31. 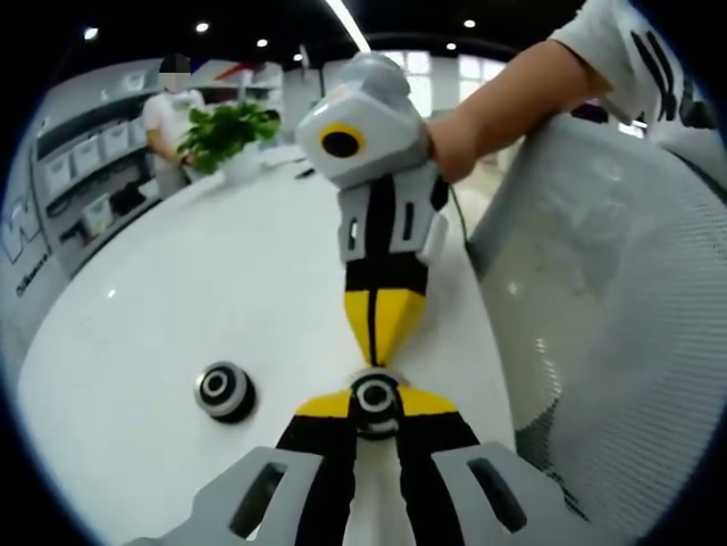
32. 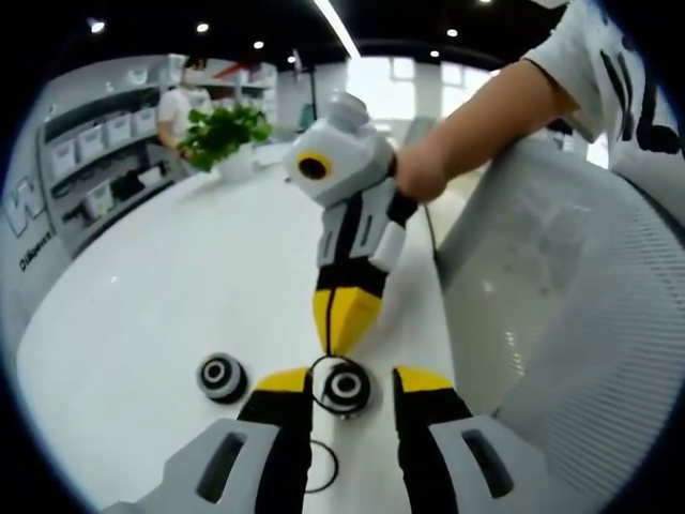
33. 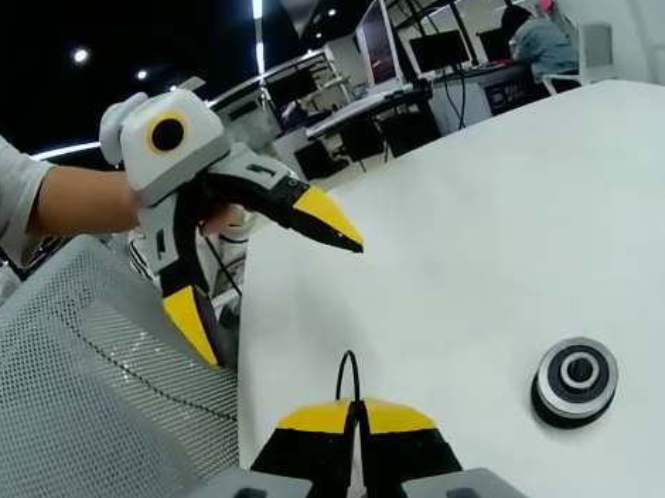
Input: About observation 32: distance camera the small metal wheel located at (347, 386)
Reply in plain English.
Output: Relative to the camera, the small metal wheel located at (347, 386) sits at a depth of 13.8 cm.
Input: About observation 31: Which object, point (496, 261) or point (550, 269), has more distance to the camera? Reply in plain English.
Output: Of point (496, 261) and point (550, 269), the one sitting further away is point (496, 261).
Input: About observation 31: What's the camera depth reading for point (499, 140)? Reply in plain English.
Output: The z-distance from the camera to point (499, 140) is 19.3 cm.
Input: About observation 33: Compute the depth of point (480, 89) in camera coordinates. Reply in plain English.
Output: Point (480, 89) sits 151.9 cm from the camera.
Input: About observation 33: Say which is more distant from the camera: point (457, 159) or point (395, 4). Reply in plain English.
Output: Comparing point (395, 4) and point (457, 159), the more distant object is point (395, 4).
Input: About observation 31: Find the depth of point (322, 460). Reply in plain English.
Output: Point (322, 460) appears at a camera distance of 5.2 cm.
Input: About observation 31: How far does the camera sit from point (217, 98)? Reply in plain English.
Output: As far as I can tell, point (217, 98) is 208.6 cm from the camera.
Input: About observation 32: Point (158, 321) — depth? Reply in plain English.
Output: The depth of point (158, 321) is 20.1 cm.
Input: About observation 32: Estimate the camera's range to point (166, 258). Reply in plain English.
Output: From the lens, point (166, 258) is about 31.8 cm away.
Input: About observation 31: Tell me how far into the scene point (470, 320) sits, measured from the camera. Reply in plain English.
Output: The depth of point (470, 320) is 18.1 cm.
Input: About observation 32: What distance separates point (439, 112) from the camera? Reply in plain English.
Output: Point (439, 112) sits 366.0 cm from the camera.
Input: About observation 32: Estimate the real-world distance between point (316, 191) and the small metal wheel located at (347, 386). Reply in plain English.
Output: Between point (316, 191) and the small metal wheel located at (347, 386), the distance is 15.2 cm.
